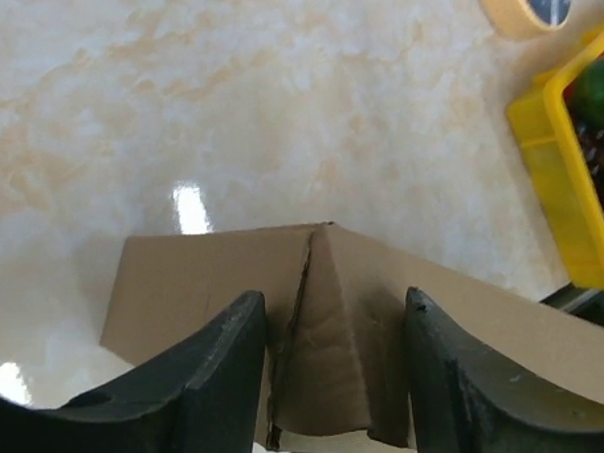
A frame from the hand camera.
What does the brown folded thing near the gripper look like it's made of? It looks like it's made of cardboard.
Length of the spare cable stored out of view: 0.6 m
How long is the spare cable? The spare cable is 0.6 m long.
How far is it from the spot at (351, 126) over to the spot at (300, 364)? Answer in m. 0.280
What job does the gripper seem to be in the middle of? Handling a cardboard box's flaps
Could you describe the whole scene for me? Two dark gripper fingers are at the bottom of the view, up against folded brown flaps. Beneath them is a shiny, pale surface with beige marbling. A yellow container holding something green and dark sits at the right, and part of a roll of tape shows at the top right.
